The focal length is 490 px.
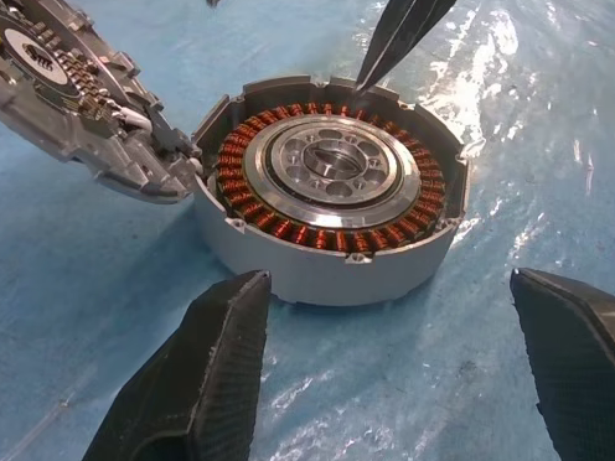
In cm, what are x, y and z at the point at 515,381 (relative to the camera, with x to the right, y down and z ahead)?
(6.2, 4.5, 14.0)

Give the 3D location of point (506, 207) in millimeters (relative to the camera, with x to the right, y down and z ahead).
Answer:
(82, -9, 197)

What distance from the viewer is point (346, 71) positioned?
0.267m

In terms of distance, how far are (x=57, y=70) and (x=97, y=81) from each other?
0.053 feet

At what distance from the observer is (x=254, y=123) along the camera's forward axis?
176mm

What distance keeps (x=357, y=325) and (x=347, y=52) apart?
0.188m

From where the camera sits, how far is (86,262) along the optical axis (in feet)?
0.518

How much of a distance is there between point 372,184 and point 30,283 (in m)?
0.109

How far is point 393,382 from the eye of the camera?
5.40 inches

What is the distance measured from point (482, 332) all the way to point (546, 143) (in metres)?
0.130

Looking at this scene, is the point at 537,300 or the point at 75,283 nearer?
the point at 537,300

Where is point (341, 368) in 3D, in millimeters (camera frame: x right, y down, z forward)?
(10, 40, 139)

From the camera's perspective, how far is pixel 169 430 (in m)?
0.060

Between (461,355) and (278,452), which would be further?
(461,355)

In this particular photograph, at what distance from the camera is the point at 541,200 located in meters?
0.203

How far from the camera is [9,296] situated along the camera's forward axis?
14.6cm

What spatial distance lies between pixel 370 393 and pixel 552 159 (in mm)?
157

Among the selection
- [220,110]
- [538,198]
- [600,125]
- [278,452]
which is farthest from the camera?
[600,125]

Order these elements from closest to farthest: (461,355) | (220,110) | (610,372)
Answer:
(610,372) < (461,355) < (220,110)

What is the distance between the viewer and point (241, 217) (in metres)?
0.144

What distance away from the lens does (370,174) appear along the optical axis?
160 mm

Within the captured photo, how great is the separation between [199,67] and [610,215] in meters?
0.206

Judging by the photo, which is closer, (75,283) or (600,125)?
(75,283)
